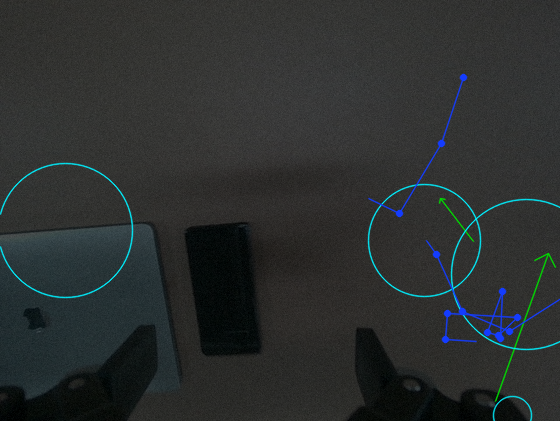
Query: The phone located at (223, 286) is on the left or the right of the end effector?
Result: left
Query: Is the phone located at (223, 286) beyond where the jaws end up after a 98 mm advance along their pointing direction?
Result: yes
